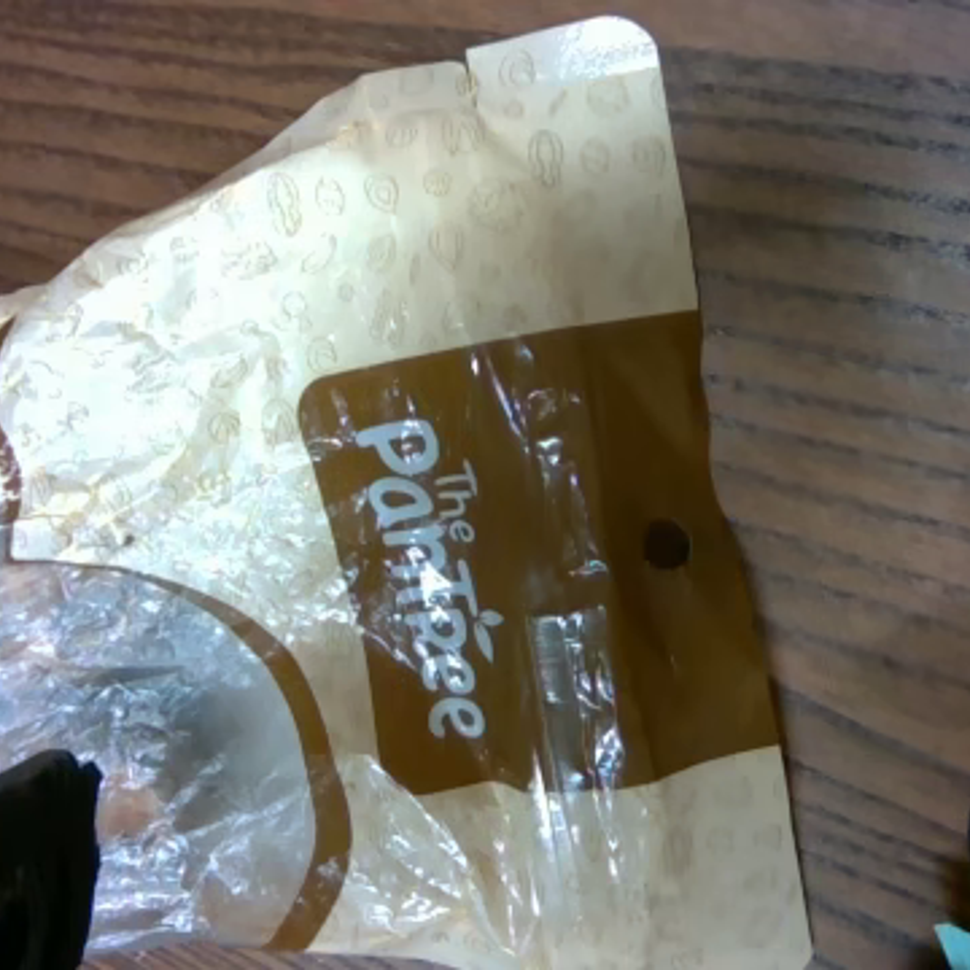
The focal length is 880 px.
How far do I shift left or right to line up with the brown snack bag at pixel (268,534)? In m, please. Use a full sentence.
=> Seen from the wrist camera, the brown snack bag at pixel (268,534) is offset from the fingertips by 0.046 m left.
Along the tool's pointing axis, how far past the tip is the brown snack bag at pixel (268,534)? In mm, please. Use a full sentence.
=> For the fingertips to be even with the brown snack bag at pixel (268,534), the arm must advance 51 mm.
